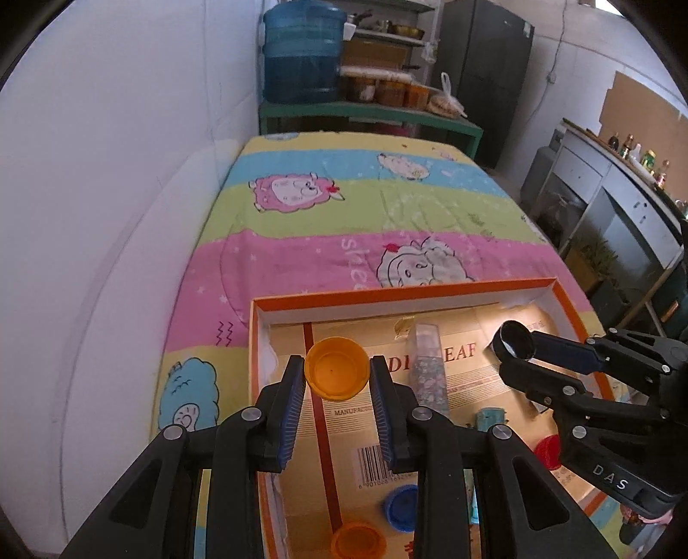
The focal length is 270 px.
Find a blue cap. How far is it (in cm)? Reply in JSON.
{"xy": [400, 503], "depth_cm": 11.2}
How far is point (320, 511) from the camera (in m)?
0.12
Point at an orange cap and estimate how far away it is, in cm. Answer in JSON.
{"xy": [338, 365], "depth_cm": 12.0}
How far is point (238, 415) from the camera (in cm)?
7.7
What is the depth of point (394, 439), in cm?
7.1
